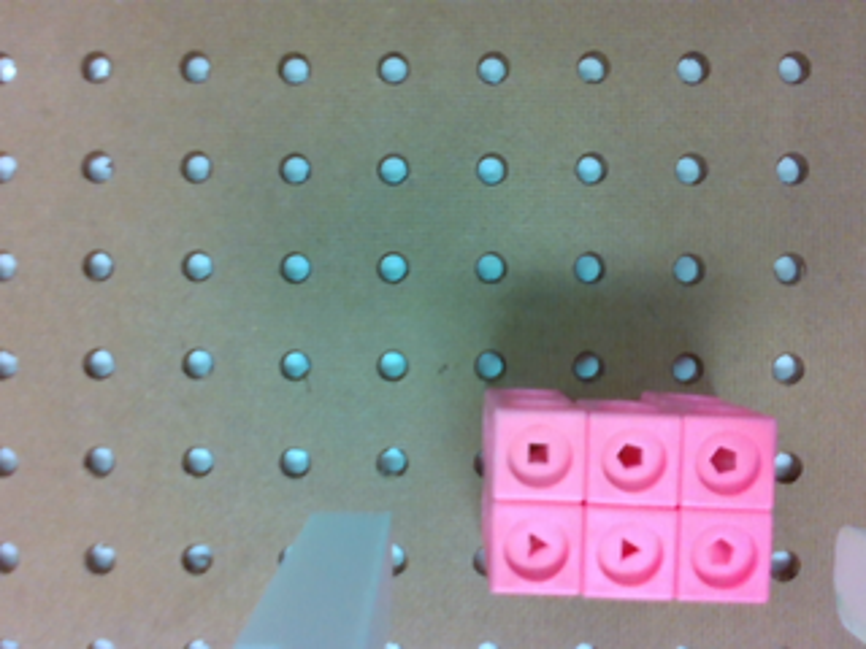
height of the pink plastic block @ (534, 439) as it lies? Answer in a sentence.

I'd say 4.1 cm.

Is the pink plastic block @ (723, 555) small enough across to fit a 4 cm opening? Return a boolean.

true

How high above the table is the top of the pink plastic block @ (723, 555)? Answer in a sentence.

Its top is 4.0 cm up.

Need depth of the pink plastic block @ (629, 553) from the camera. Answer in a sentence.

It's 17.8 cm away.

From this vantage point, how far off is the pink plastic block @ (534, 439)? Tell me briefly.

Close to 17.5 cm.

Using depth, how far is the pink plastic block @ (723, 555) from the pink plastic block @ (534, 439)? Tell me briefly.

About 4.8 cm apart.

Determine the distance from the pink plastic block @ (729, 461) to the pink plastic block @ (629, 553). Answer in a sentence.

That's roughly 2.9 cm.

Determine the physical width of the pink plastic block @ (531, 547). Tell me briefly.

The pink plastic block @ (531, 547): about 2.0 cm.

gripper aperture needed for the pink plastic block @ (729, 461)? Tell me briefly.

Probably around 1.9 cm.

